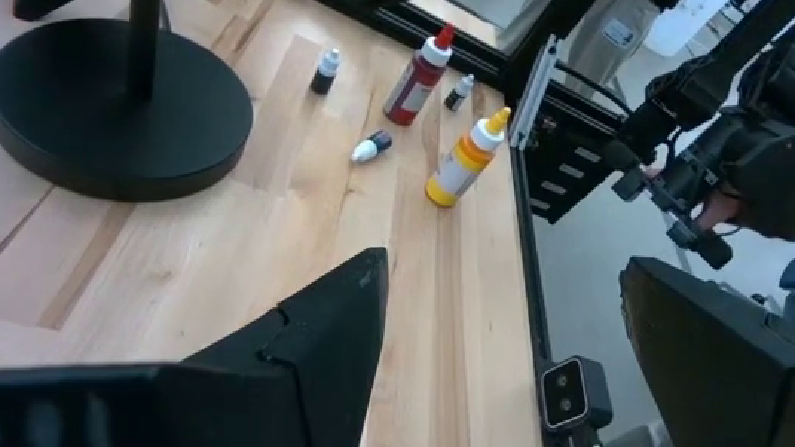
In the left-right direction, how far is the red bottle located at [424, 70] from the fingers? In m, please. Left by 0.052 metres.
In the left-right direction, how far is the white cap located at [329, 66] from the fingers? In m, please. Left by 0.142 metres.
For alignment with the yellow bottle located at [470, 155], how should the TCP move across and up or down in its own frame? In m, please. Left by 0.008 metres, down by 0.063 metres.
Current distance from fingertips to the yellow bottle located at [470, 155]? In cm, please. About 31.8 centimetres.
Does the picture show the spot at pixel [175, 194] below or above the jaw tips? Above.
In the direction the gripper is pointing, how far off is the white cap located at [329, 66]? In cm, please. About 37.3 centimetres.
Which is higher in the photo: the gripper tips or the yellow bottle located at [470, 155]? The yellow bottle located at [470, 155].
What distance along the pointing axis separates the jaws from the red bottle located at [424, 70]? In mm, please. About 379 millimetres.
